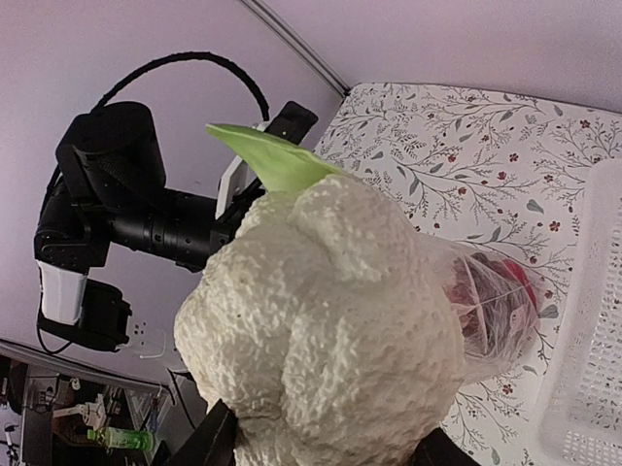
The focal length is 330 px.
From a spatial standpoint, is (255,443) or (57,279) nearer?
(255,443)

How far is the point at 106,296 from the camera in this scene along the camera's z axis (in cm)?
42.4

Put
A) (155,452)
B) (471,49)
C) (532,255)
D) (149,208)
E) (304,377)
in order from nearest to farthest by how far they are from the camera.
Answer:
(304,377) < (149,208) < (532,255) < (471,49) < (155,452)

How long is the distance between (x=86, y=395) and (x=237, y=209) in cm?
153.8

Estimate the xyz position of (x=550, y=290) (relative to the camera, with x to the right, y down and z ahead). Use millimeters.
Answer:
(322, 80, 363)

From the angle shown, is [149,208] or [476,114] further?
[476,114]

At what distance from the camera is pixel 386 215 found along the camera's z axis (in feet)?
0.279

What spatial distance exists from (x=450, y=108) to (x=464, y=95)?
4.1 cm

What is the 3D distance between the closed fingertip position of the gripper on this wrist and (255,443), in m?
0.028

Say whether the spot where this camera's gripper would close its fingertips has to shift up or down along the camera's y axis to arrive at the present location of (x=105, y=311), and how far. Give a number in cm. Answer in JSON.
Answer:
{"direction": "down", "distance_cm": 6.5}

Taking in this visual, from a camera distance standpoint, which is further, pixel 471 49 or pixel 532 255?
pixel 471 49

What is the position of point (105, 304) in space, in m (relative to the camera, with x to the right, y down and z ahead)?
(-0.307, 0.109, 0.419)

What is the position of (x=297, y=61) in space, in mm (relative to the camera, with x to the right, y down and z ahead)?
(-38, -449, 799)

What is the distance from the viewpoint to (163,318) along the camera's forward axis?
2.653ft

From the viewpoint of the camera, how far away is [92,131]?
0.179m

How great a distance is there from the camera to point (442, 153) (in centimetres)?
57.2

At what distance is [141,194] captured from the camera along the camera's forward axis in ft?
0.672

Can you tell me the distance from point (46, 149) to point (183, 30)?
396 millimetres

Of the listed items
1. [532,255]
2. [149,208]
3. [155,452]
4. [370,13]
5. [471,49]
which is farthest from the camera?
[155,452]

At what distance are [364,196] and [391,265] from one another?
2.0 cm

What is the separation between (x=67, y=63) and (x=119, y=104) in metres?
0.528

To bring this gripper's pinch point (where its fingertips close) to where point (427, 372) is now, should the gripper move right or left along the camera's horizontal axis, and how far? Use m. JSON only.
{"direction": "right", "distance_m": 0.025}

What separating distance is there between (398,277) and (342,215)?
21 millimetres

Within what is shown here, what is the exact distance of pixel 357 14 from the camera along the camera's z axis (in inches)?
22.46

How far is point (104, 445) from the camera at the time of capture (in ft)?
2.277

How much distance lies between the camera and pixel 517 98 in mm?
499

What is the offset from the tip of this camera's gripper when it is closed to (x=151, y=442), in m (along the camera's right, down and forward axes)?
(-0.506, 0.608, 0.714)
